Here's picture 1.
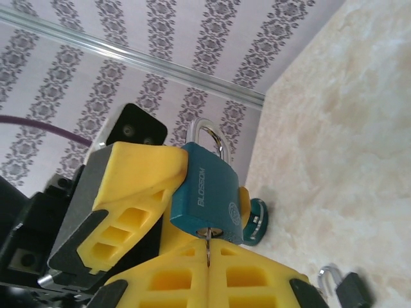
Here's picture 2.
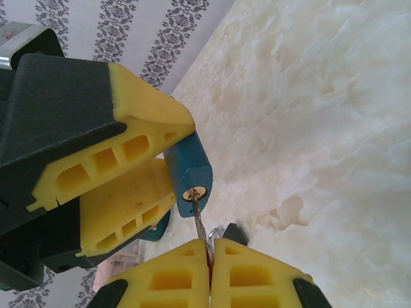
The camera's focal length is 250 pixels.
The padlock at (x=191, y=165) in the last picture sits 0.100 m from the camera.
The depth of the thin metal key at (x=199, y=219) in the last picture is 0.102 m.
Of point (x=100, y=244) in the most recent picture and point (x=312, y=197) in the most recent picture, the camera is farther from point (x=312, y=197) in the most recent picture.
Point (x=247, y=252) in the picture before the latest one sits 0.078 m from the camera.
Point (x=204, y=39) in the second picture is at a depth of 0.600 m.
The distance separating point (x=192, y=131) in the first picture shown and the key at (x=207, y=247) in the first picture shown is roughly 0.065 m.
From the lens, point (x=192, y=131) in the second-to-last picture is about 0.130 m away.
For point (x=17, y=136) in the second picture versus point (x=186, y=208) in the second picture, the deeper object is point (x=186, y=208) in the second picture.
